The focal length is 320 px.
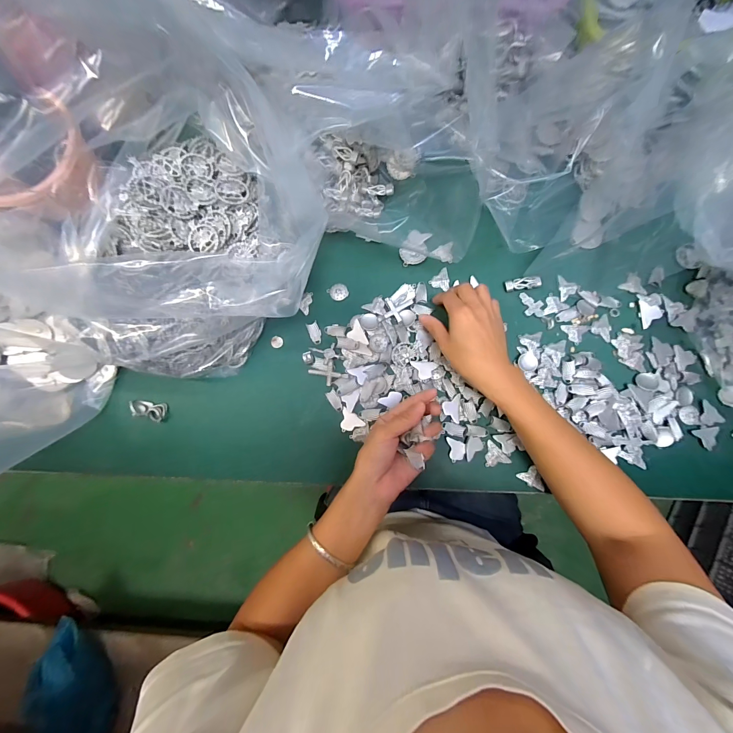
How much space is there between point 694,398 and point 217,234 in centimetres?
59.8

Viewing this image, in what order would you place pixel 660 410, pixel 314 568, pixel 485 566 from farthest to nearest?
1. pixel 660 410
2. pixel 314 568
3. pixel 485 566

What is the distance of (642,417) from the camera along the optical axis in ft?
1.285

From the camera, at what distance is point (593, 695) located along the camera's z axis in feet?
0.578

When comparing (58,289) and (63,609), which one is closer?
(58,289)

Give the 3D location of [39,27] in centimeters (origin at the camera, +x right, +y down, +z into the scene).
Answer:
(-37.7, -39.2, 37.0)

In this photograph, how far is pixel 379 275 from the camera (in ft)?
1.410

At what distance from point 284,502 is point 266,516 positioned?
73 millimetres

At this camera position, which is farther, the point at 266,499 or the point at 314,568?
the point at 266,499

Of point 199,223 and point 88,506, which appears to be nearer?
point 199,223

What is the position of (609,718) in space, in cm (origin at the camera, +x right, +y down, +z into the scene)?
(12.7, 18.4, 16.7)

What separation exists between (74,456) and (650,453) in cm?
69.2

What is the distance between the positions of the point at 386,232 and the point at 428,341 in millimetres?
157

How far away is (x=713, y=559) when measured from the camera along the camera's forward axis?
92.5 centimetres

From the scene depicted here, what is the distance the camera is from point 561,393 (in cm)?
40.0

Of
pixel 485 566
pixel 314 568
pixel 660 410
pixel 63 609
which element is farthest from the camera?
pixel 63 609

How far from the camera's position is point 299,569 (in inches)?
13.31

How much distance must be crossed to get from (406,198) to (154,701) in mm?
539

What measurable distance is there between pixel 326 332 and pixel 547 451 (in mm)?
287

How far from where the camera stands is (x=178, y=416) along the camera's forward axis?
0.418m

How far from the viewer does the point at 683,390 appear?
39.6 centimetres

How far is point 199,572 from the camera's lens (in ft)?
3.446

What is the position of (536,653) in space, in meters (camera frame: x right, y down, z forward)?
(0.103, 0.174, 0.194)
